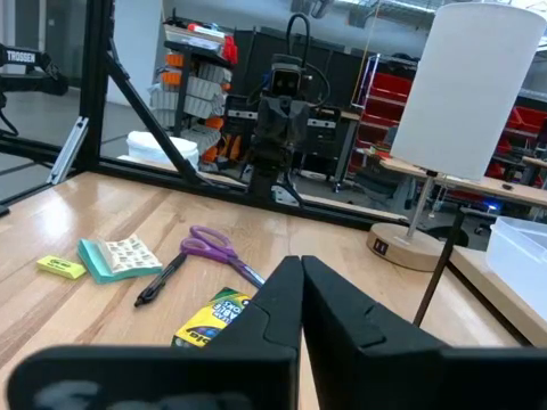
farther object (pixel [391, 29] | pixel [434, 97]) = pixel [391, 29]
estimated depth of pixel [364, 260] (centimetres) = 63
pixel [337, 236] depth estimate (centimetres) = 71
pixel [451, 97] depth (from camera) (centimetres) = 56
